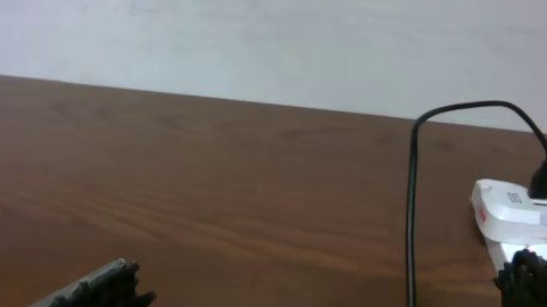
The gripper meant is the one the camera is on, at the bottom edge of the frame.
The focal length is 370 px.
Query: In the approach direction, what's the distance between the fingertips and the white adapter seen at (518, 220) in millimeters?
Result: 193
Query: Should the TCP slide left or right to align with the white adapter seen at (518, 220)?
Result: right
